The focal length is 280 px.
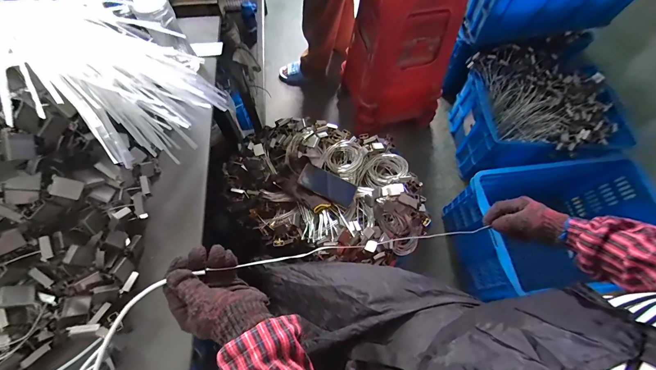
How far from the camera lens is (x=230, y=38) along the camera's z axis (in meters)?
0.803

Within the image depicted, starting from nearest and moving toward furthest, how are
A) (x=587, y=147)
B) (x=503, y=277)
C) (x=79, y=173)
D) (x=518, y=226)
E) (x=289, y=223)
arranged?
(x=79, y=173) → (x=518, y=226) → (x=289, y=223) → (x=503, y=277) → (x=587, y=147)

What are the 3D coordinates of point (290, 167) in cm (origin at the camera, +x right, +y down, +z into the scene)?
(-10.7, -5.0, 81.3)

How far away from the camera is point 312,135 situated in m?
0.828

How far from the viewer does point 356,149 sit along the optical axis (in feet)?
2.814

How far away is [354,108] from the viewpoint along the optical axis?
1.383m

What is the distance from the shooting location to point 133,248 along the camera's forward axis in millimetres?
460

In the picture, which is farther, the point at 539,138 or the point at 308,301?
the point at 539,138

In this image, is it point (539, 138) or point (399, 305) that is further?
point (539, 138)

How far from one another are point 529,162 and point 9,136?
1.490 meters

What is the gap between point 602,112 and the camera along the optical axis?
1.359 meters

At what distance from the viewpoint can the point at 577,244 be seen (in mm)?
463

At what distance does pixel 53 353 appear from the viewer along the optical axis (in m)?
0.422

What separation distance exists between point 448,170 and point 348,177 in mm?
819

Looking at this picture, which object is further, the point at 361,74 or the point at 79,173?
the point at 361,74

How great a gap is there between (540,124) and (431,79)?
0.555 m

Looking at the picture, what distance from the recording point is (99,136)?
340 mm

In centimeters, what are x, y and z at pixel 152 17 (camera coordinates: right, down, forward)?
(-32.3, -30.7, 52.1)

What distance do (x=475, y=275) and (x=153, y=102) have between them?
1.133 m

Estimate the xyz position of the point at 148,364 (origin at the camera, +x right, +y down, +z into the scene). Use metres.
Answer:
(-0.274, 0.272, 0.431)

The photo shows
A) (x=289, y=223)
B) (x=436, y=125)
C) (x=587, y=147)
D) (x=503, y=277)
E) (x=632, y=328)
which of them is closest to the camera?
(x=632, y=328)

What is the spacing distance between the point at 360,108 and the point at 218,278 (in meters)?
1.103

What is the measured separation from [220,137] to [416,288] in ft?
2.700
